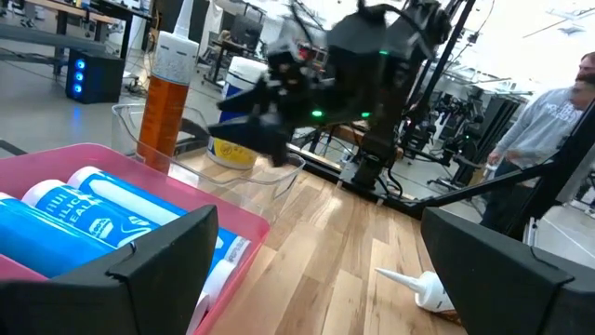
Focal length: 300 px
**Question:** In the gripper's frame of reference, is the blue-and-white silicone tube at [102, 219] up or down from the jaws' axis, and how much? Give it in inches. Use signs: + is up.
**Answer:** -3.5

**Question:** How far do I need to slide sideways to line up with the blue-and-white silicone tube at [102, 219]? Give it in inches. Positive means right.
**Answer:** -8.0

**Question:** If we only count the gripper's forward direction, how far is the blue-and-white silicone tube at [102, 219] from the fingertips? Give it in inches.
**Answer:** 6.3

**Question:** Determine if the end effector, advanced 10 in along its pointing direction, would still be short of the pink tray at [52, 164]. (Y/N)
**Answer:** N

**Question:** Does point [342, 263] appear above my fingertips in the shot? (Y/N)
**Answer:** N

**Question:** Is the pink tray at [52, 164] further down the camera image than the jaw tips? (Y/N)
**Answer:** N

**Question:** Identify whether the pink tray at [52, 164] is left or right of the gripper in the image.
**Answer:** left

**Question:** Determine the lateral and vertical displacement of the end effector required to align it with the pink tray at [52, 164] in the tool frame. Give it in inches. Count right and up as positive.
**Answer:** -11.2, -2.0

